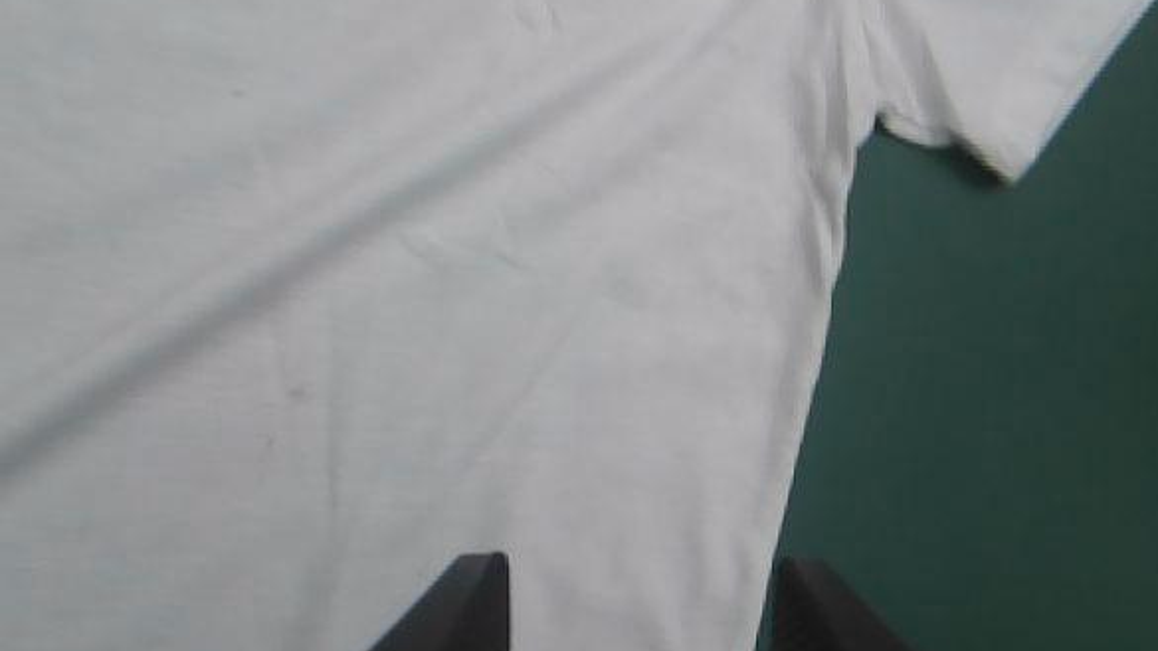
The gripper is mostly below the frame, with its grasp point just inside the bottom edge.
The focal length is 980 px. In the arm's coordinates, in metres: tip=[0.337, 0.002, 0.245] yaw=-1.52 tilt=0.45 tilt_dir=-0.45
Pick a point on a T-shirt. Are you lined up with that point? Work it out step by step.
T-shirt: at (424, 252)
Spot straight below the gripper: (505, 491)
Gap right in the image ≈ -0.025 m
Gap up in the image ≈ 0.070 m
Image right, in the arm's axes = (cos(yaw), sin(yaw)) = (cos(-1.52), sin(-1.52)) = (0.051, -0.999)
Image up, in the arm's axes = (-sin(yaw), cos(yaw)) = (0.999, 0.051)
Move = gap right * image right + gap up * image up = -0.025 * (0.051, -0.999) + 0.070 * (0.999, 0.051) = (0.069, 0.029) m
New position = tip + move = (0.337, 0.002) + (0.069, 0.029) = (0.406, 0.031) m
Distance to move = sqrt(0.069^2 + 0.029^2) = 0.075 m
Lined up (within 0.02 m)? 0.075 >= 0.02, so no
